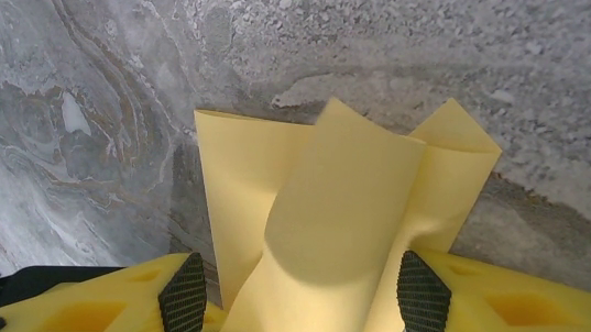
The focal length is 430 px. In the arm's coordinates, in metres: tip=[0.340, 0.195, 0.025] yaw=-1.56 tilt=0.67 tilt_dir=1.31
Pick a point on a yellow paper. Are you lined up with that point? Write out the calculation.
Yellow paper: pixel (303, 305)
Going straight down, the gripper lands at: (305, 270)
Offset right in the image ≈ 0.000 m
Offset up in the image ≈ -0.008 m
Image right, in the arm's axes = (cos(yaw), sin(yaw)) = (cos(-1.56), sin(-1.56)) = (0.011, -1.000)
Image up, in the arm's axes = (-sin(yaw), cos(yaw)) = (1.000, 0.011)
Move = offset right × image right + offset up × image up = 0.000 × (0.011, -1.000) + (-0.008) × (1.000, 0.011) = (-0.008, 0.000) m
Goal = tip + move = (0.340, 0.195) + (-0.008, 0.000) = (0.332, 0.195) m
Distance to move = √((-0.008)² + 0.000²) = 0.008 m
Lined up (within 0.02 m)? 0.008 < 0.02, so yes
